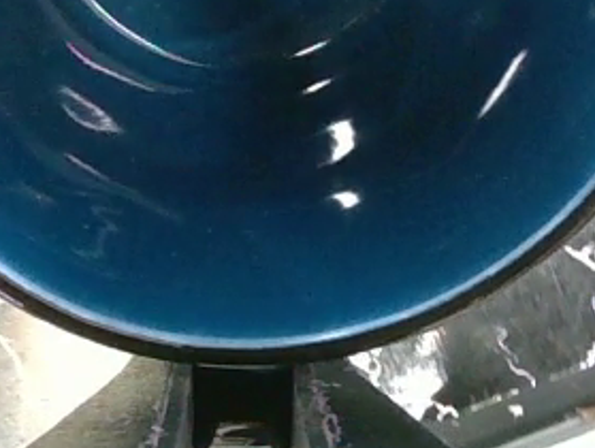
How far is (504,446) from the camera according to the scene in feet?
1.146

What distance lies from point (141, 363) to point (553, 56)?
6.8 cm

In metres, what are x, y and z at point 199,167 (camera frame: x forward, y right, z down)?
(0.129, -0.015, -0.009)

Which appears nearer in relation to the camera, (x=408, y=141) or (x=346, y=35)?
(x=408, y=141)

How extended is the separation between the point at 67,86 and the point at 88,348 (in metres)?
0.249

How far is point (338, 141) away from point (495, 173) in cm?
3.3

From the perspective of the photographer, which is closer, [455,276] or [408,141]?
[455,276]

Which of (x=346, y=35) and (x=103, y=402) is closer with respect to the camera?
(x=103, y=402)

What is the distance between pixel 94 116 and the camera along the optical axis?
12.7 cm

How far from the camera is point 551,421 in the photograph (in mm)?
347

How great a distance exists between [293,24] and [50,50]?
0.045 metres

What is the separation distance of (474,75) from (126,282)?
0.059 meters

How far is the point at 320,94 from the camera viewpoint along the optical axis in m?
0.144

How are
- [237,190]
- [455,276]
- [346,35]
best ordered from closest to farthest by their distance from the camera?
1. [455,276]
2. [237,190]
3. [346,35]

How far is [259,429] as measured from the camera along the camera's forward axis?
0.385 feet

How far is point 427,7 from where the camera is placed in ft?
0.450

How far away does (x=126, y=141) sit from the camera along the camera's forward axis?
127mm

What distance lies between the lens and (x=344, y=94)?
0.141 meters

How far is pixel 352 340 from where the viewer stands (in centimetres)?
9.6

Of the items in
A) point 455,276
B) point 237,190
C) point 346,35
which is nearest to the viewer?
point 455,276

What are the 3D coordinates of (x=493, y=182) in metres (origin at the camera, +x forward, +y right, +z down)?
(0.108, 0.025, -0.005)

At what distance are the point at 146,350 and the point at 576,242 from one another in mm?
274

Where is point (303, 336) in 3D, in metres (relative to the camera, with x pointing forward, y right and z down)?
(0.097, 0.001, 0.013)
